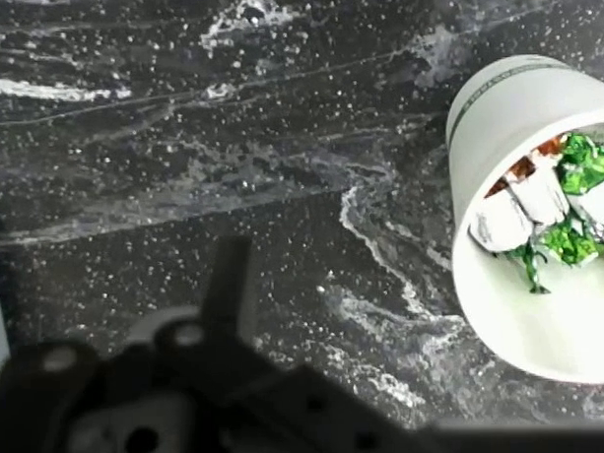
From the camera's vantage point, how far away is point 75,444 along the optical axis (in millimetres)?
95

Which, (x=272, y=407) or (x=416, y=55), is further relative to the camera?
(x=416, y=55)

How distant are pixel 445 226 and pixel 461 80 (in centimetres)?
6.6

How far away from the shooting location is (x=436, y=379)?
14.06 inches

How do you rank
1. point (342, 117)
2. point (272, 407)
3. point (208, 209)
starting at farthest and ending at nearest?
point (208, 209), point (342, 117), point (272, 407)

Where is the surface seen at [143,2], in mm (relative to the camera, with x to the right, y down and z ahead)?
(-62, -88, 279)

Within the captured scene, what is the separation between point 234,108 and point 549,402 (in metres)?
0.212

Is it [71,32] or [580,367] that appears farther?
[71,32]

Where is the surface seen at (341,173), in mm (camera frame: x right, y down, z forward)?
(17, -23, 311)

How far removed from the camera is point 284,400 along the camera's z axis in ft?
0.307

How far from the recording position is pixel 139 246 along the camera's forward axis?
329 mm

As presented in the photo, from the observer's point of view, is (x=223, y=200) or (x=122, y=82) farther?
(x=223, y=200)

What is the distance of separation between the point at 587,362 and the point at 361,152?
0.124m

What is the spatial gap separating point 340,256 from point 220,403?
0.763 feet

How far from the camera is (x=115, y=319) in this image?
1.138ft

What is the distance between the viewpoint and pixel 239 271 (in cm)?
14.0

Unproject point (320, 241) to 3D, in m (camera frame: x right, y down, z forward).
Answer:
(0.008, 0.007, 0.326)

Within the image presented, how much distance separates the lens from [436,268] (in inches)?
13.01

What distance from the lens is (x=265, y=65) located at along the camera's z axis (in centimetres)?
29.0

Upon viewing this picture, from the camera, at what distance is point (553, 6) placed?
0.911 feet

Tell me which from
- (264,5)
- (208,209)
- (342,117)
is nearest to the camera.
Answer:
(264,5)

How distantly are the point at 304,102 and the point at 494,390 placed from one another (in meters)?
0.173

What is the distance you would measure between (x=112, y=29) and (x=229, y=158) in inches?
2.77
